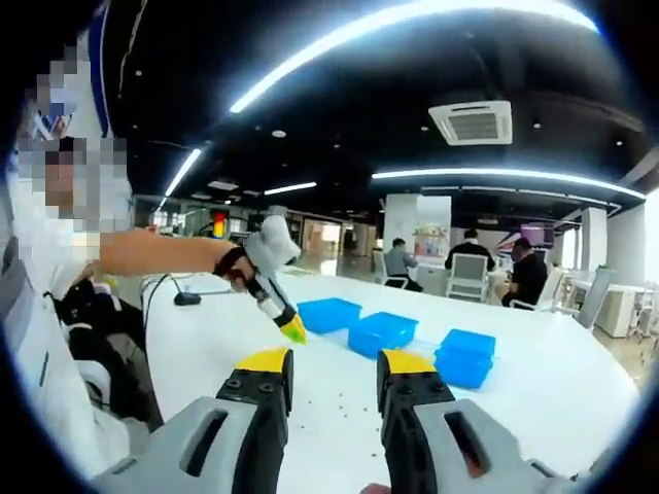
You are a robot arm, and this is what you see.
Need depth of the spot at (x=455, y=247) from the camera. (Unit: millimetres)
2392 millimetres from the camera.
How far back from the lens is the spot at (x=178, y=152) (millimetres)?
3450 millimetres.
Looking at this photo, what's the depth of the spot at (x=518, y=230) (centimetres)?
Roughly 388.2 centimetres.
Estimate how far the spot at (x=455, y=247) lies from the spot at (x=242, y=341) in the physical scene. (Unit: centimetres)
About 260.6 centimetres.
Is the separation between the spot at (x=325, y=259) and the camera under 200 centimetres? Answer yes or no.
No.
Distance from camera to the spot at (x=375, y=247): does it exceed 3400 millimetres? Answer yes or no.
Yes.
